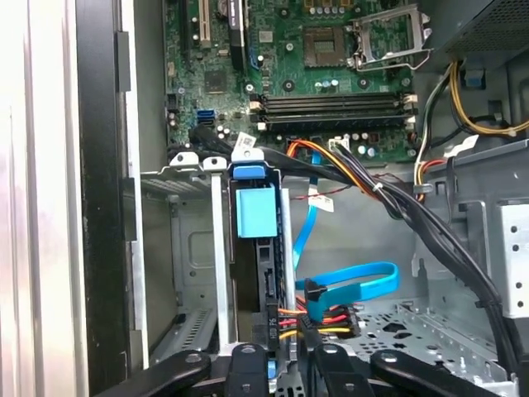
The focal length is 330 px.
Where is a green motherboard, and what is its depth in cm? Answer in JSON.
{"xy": [300, 43], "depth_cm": 32.5}
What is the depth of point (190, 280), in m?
0.33
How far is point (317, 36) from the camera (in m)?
0.32
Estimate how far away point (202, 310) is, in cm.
31.6
